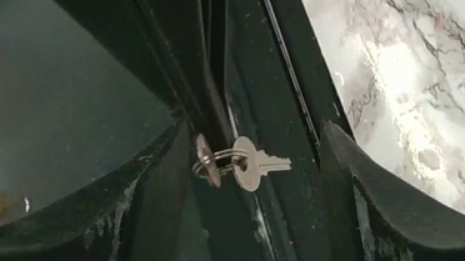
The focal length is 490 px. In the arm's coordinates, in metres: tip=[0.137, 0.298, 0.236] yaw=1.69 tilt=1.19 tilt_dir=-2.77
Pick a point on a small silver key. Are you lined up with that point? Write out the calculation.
Small silver key: pixel (260, 164)
Going straight down, the gripper lands at: (438, 165)
Offset right in the image ≈ -0.020 m
Offset up in the image ≈ -0.007 m
Image right, in the arm's axes = (cos(yaw), sin(yaw)) = (cos(1.69), sin(1.69)) = (-0.119, 0.993)
Image up, in the arm's axes = (-sin(yaw), cos(yaw)) = (-0.993, -0.119)
Move = offset right × image right + offset up × image up = -0.020 × (-0.119, 0.993) + (-0.007) × (-0.993, -0.119) = (0.009, -0.019) m
New position = tip + move = (0.137, 0.298) + (0.009, -0.019) = (0.146, 0.279) m
Length of the move = √(0.009² + (-0.019)²) = 0.021 m
Lined up (within 0.02 m)? 0.021 ≥ 0.02, so no
